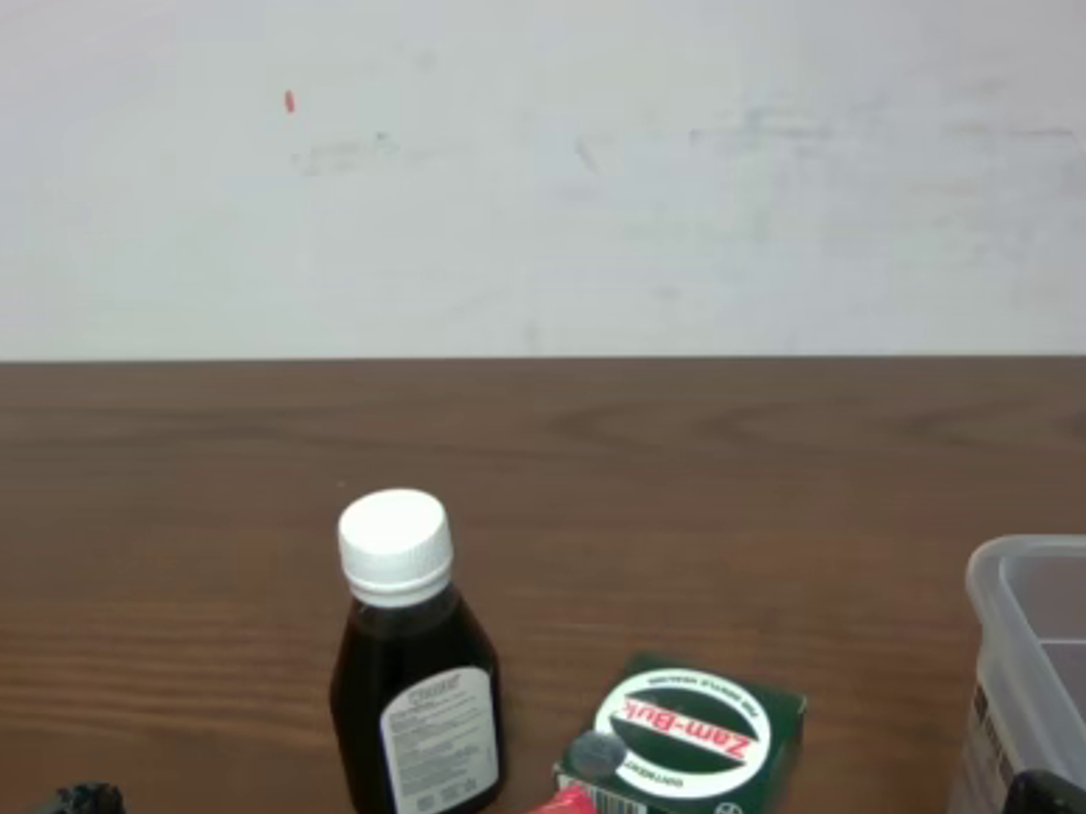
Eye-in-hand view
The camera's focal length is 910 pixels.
<question>If you moved each item into the custom-cut foam slot meant for the other, which would refuse to go in, the white cap near (396, 541) or the green Zam-Buk box near (681, 756)?</question>
<answer>the green Zam-Buk box</answer>
<question>From one position equally far from both, which of the green Zam-Buk box near (681, 756) or the white cap near (396, 541) would still fit entirely in the frame at a tighter zoom?</question>
<answer>the white cap</answer>
<question>With y measured downward from the top of the image, whose center has the higher y number, the bottle near (412, 686) or the white cap near (396, 541)?</question>
<answer>the bottle</answer>
